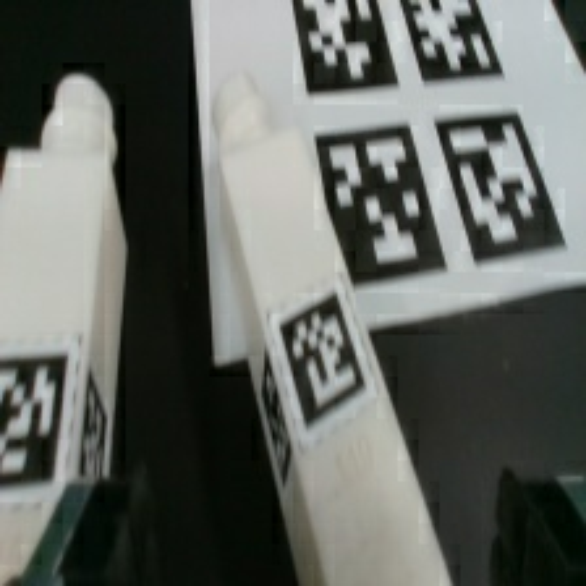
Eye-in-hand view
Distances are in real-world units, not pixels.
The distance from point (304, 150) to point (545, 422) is 10.9 cm.
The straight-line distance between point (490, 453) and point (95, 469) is 13.3 cm.
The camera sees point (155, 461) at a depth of 13.6 cm.
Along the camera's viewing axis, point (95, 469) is 12.1 cm out.
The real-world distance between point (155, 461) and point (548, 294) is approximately 16.3 cm.
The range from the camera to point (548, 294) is 17.9 cm.
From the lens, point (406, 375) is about 15.8 cm away.
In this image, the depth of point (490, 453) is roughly 15.2 cm.
